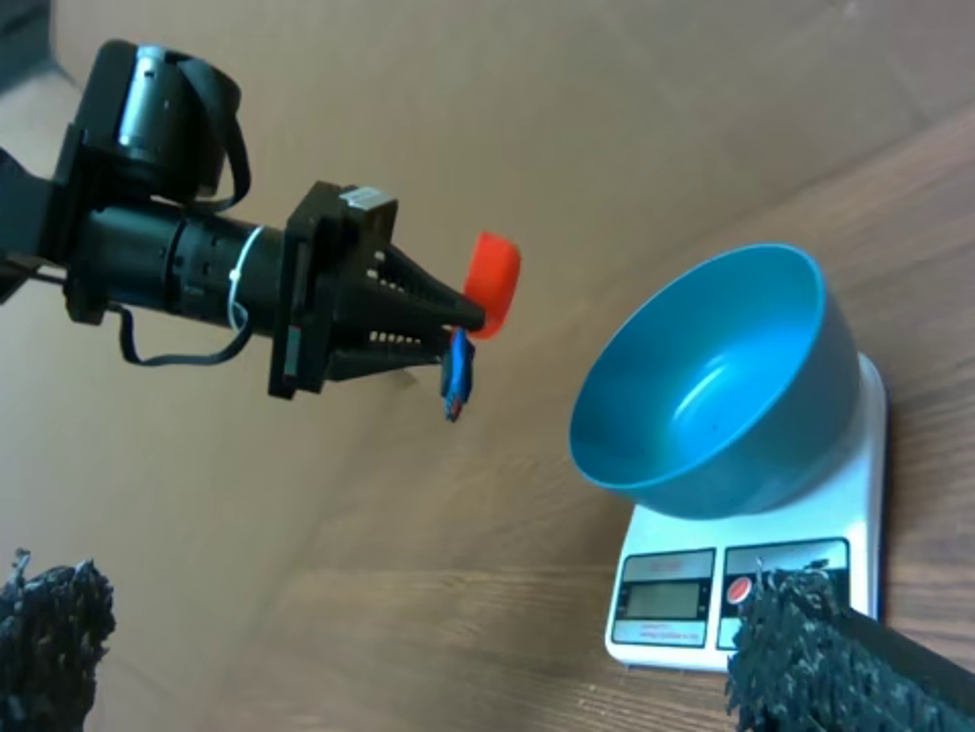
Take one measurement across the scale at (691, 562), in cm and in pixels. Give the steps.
Physical size ≈ 17.2 cm
Edges: (616, 658), (883, 476)
Size in pixels = √((883 - 616)² + (658 - 476)²) = 323 px
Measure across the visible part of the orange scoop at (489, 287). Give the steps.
Physical size ≈ 2.7 cm
Edges: (466, 280), (512, 294)
Size in pixels = √((512 - 466)² + (294 - 280)²) = 48 px
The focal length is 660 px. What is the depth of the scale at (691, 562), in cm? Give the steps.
Distance = focal length · physical size / size in pixels = 660 · 17.2 / 323 = 35.1 cm
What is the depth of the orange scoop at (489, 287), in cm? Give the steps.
Distance = focal length · physical size / size in pixels = 660 · 2.7 / 48 = 37.1 cm
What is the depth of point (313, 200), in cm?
32.1
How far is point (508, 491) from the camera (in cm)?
63.6
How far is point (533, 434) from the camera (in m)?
0.673
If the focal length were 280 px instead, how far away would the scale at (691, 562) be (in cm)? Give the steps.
Distance = focal length · physical size / size in pixels = 280 · 17.2 / 323 = 14.9 cm
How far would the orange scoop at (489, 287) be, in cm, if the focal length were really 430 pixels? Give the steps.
Distance = focal length · physical size / size in pixels = 430 · 2.7 / 48 = 24.2 cm
